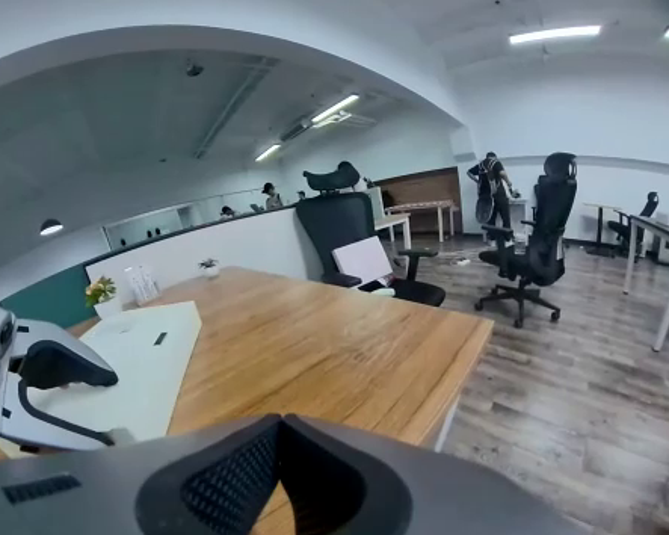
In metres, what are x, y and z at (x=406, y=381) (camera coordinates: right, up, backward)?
(0.078, -0.114, -0.217)

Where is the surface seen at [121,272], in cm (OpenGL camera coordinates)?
(-81.6, 0.9, -65.1)

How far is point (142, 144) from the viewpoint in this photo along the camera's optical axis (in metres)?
3.71

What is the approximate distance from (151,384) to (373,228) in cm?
144.4

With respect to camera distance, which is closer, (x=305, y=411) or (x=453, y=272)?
(x=305, y=411)

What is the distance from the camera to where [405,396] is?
0.20 meters

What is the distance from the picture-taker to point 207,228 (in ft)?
3.02

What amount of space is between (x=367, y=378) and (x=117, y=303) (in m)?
0.79

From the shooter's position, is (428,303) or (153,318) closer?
(153,318)

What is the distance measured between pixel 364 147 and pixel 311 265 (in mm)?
4957

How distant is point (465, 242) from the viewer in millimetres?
4110

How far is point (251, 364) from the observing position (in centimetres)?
26.7

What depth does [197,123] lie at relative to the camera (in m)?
3.99

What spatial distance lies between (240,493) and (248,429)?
0.02m

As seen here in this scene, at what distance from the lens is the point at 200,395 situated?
0.694 ft

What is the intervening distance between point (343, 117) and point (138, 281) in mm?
5038

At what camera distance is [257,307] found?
0.46m

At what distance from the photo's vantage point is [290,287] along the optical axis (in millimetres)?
554

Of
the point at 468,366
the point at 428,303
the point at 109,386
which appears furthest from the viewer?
the point at 428,303

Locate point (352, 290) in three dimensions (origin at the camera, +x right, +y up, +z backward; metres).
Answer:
(0.038, -0.048, -0.479)

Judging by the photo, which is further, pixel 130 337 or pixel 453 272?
pixel 453 272

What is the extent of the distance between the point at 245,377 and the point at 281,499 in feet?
0.52

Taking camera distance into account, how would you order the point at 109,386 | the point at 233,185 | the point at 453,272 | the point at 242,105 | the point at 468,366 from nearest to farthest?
the point at 109,386 < the point at 468,366 < the point at 453,272 < the point at 242,105 < the point at 233,185
